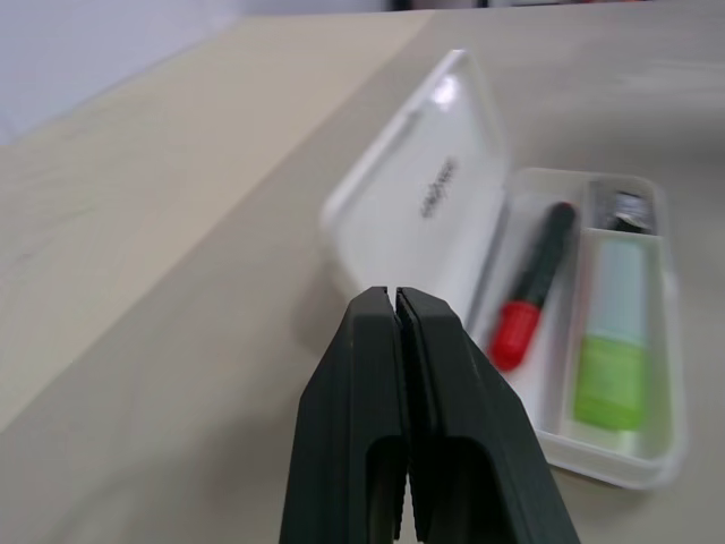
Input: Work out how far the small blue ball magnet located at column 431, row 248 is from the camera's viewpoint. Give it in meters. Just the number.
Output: no small blue ball magnet visible
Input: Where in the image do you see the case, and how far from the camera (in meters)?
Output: column 431, row 205, 0.204 m
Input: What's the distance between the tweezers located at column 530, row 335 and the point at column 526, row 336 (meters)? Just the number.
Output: not visible
